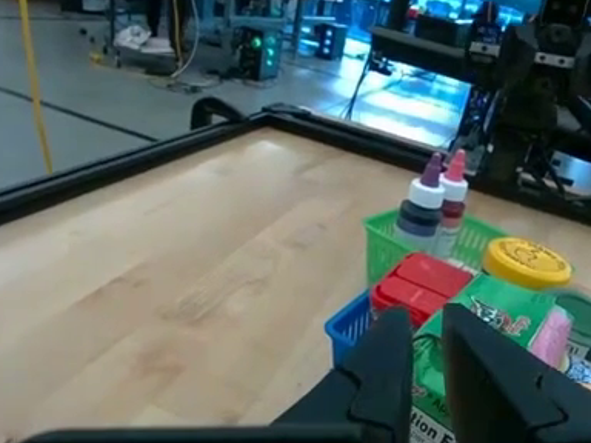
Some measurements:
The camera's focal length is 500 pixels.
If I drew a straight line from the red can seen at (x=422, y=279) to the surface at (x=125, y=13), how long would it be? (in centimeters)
554.6

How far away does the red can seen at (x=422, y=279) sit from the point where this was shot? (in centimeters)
27.3

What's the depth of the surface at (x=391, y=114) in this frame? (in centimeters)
390.2

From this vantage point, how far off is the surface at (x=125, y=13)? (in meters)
5.151

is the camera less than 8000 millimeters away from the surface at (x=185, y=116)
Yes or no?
yes

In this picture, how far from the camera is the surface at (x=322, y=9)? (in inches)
206.1

